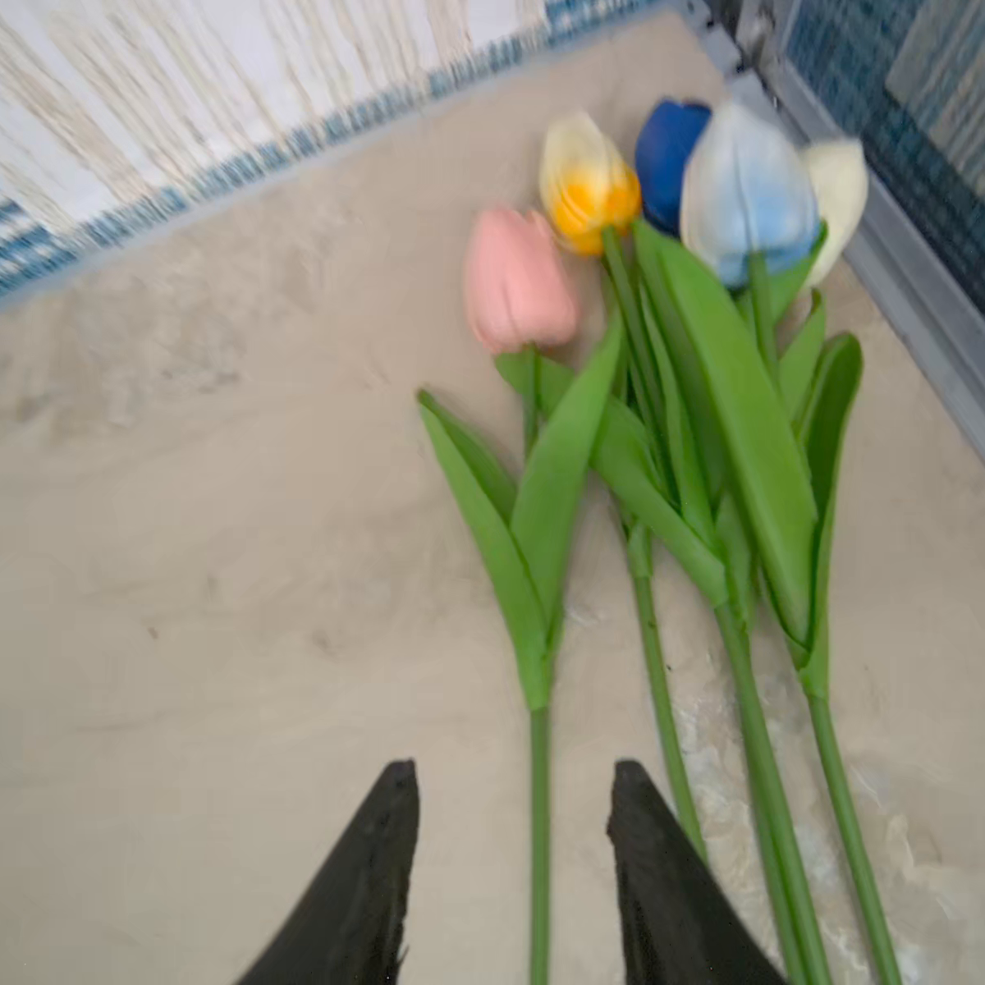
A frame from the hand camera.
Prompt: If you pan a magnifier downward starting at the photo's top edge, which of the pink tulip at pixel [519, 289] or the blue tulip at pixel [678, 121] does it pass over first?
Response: the blue tulip

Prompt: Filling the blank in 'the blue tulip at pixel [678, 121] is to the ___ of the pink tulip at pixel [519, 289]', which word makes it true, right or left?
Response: right

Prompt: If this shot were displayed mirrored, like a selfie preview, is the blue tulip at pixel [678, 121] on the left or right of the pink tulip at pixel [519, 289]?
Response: left

